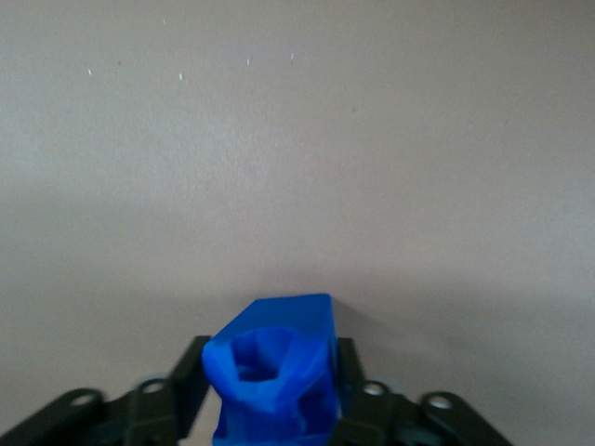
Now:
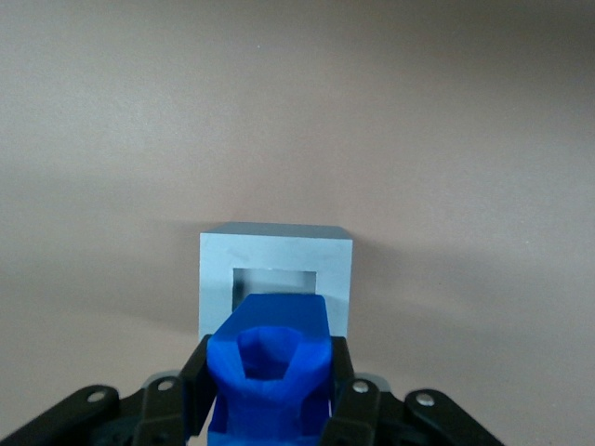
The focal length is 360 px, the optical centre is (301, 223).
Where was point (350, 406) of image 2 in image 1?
on the gripper
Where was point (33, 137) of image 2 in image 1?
[464, 156]
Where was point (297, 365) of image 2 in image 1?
moved
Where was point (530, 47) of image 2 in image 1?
out of view
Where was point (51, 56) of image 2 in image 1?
[500, 46]
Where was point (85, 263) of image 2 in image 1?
[532, 341]
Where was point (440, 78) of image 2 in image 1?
out of view
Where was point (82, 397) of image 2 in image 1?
on the gripper
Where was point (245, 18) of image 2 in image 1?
out of view
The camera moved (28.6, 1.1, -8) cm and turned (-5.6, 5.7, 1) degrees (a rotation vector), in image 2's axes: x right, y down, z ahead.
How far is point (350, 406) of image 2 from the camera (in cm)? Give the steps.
Same point in image 1: it moves with the camera, so can't triangulate
Estimated depth ~ 9.6 cm
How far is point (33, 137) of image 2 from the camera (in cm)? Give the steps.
Same point in image 1: (464, 156)
Lens distortion: small
Without the rotation = (464, 156) rotated by (5.6, -5.7, -1) degrees = (424, 120)
Shift in x = 424 - 33 = 391 px
Pixels from centre = 424 - 301 = 123 px
Depth = (focal length * move right - pixels from centre * move ahead) / shift = (360 * 28.6 - 123 * (-8)) / 391 = (10296 - (-984)) / 391 = 11280 / 391 = 28.8 cm
